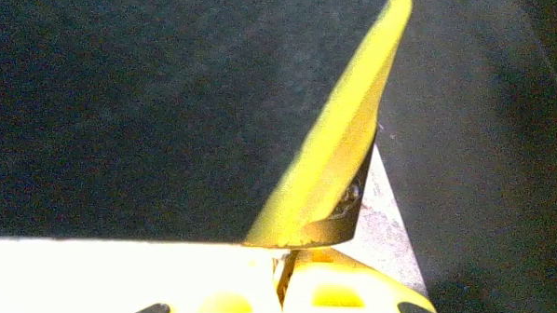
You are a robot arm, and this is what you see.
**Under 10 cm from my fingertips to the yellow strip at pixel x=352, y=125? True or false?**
true

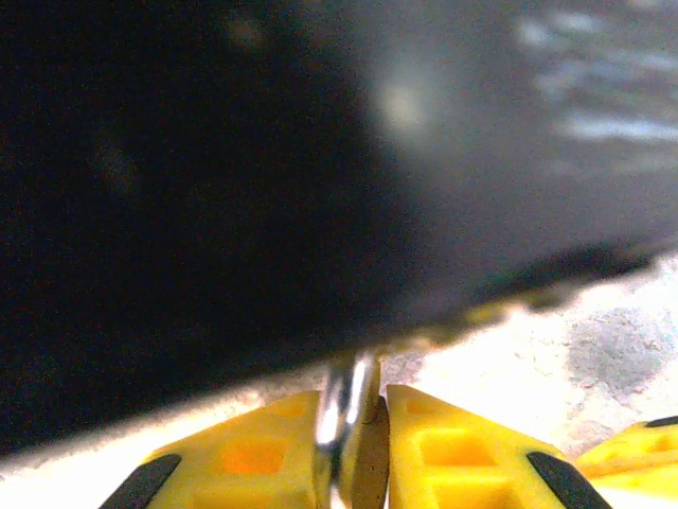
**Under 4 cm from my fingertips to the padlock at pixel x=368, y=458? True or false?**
true

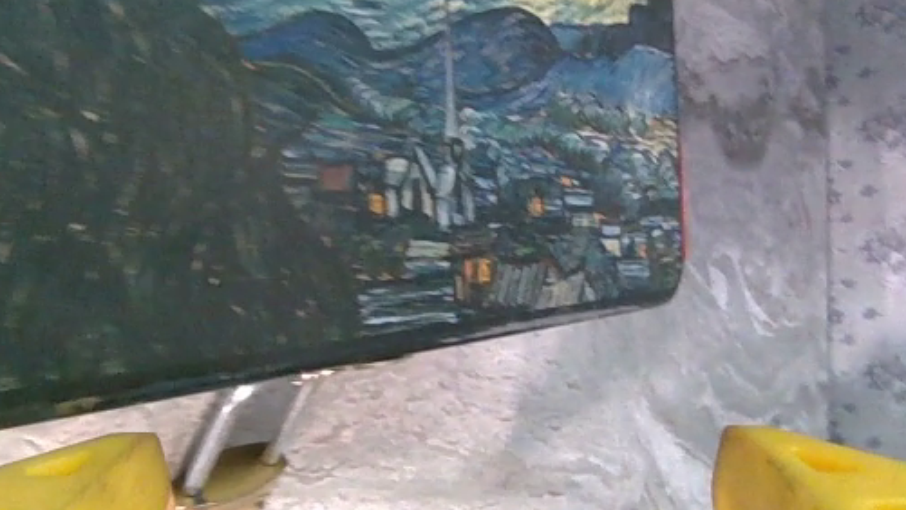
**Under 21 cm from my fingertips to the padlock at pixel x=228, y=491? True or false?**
true

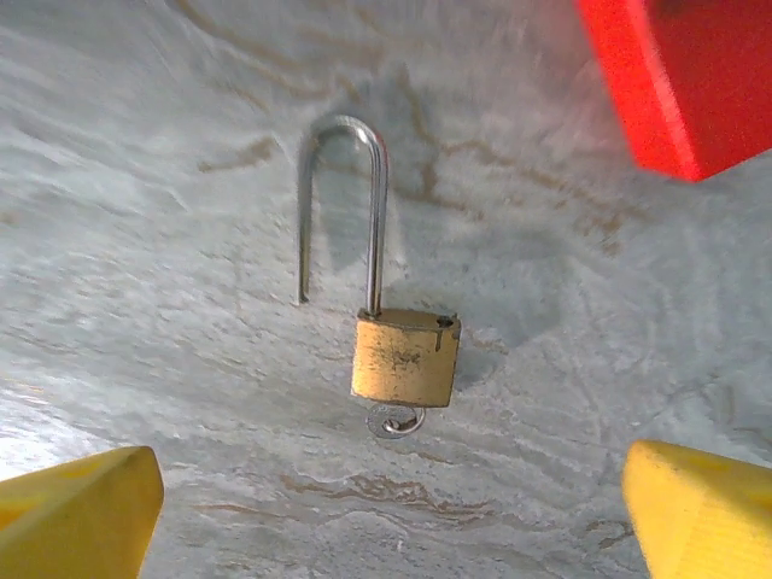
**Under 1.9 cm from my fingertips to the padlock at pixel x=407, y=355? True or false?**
false

